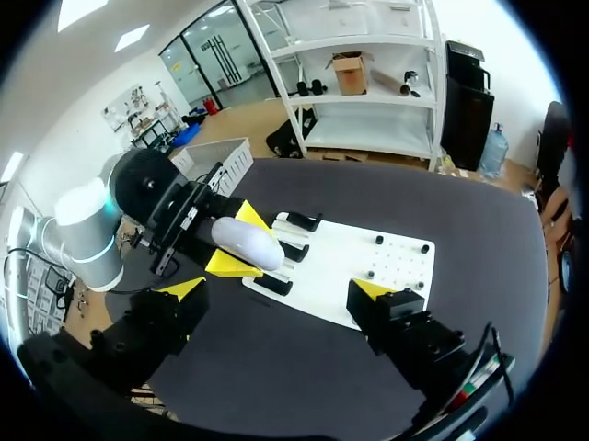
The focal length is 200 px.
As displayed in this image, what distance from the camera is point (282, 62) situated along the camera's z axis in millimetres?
2529

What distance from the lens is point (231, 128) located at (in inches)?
113.85

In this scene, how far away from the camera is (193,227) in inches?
7.54

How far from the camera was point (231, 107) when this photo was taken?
12.476 ft

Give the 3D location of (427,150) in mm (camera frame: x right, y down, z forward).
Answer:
(1083, -481, 1106)

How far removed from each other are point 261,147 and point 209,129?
6.199ft

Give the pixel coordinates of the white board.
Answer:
(359,277)

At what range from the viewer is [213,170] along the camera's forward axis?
0.651 ft

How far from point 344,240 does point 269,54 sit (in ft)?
4.569

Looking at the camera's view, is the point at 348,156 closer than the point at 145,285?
No

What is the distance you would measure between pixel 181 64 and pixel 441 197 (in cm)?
505.9

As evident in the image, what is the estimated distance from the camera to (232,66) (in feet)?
9.522

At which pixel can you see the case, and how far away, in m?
[247,243], 0.126 m

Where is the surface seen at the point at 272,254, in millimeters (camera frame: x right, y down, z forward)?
(-7, 28, 132)

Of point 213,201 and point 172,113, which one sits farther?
point 172,113

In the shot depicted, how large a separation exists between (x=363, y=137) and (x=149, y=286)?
64.91 inches

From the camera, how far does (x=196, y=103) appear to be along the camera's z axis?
3961 mm

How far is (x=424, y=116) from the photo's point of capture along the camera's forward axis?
1.236 meters

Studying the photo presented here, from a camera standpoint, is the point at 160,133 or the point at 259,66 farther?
the point at 160,133
